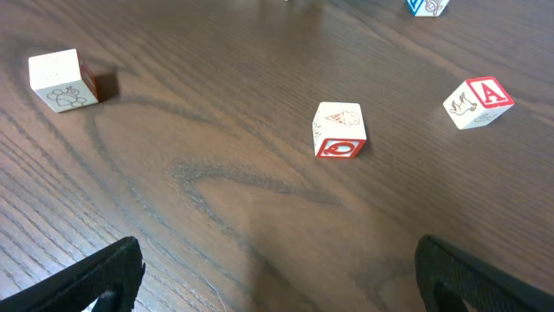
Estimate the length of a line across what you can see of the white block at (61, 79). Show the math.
True size ≈ 4.1 cm
Edge pixels: (54, 52), (69, 109)
Apparent size = √((69 − 54)² + (109 − 52)²) = 59 px
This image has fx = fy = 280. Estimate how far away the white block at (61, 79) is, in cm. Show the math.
Distance from the camera = focal length × true size ÷ apparent size = 280 × 4.1 ÷ 59 = 19.5 cm
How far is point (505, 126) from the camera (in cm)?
24.3
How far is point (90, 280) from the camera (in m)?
0.074
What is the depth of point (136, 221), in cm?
17.9
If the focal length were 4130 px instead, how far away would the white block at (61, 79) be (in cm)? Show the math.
Distance from the camera = focal length × true size ÷ apparent size = 4130 × 4.1 ÷ 59 = 287.0 cm
